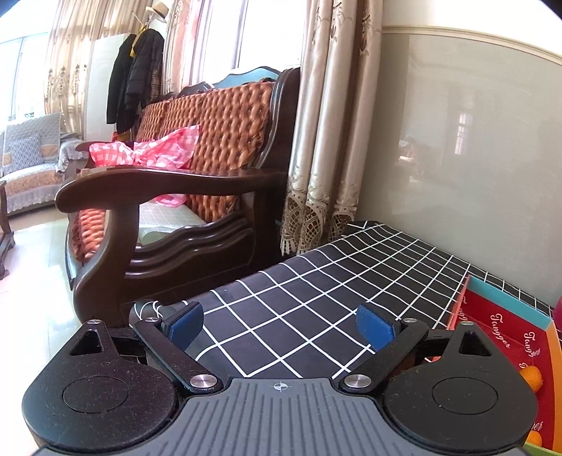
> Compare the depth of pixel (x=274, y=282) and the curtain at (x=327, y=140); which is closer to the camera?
The closer one is pixel (x=274, y=282).
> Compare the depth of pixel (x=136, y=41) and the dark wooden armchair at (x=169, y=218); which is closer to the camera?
The closer one is the dark wooden armchair at (x=169, y=218).
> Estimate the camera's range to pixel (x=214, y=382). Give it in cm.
About 6.0cm from the camera.
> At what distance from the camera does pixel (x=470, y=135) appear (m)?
0.425m or so.
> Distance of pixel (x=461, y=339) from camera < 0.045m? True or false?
false
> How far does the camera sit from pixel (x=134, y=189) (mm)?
The depth is 430mm.
